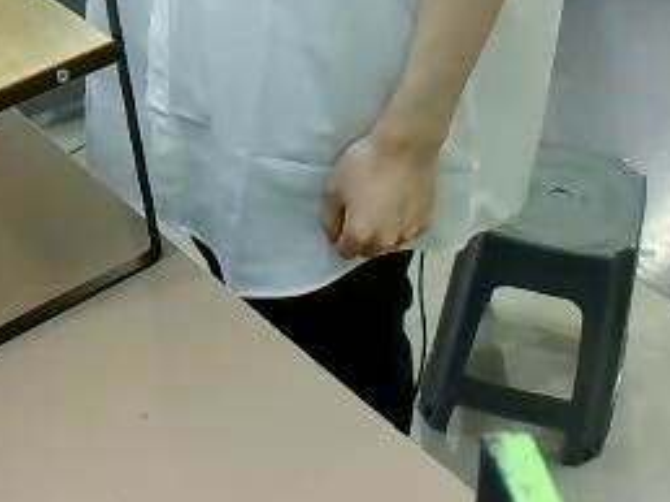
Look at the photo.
The range from the camera to pixel 120,394 is 51.6cm.
Between pixel 512,165 and pixel 354,438, the one closer to the camera is pixel 354,438.
In camera coordinates, pixel 307,279 has a depth of 83.0cm.
Pixel 583,264 is at a depth of 132.3cm.
Pixel 294,422 appears at a camera distance of 50.1cm.
The camera sees pixel 611,42 at a depth of 255.9cm.
